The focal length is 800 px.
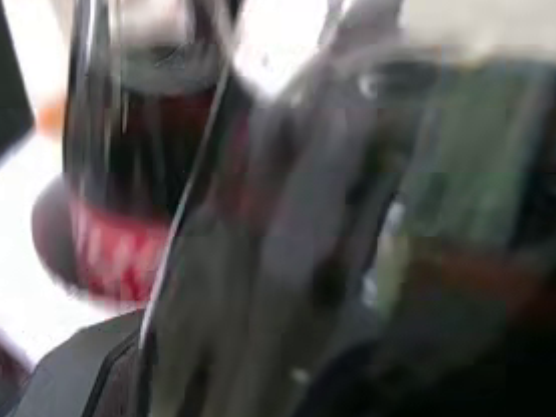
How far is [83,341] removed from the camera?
0.080 m

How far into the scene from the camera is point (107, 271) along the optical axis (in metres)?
0.191

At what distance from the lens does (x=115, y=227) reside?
0.185 m

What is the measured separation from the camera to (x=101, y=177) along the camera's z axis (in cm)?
18.1

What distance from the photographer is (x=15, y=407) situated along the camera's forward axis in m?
0.072

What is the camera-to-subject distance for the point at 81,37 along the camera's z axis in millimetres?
169

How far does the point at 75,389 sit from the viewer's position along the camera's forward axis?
72mm
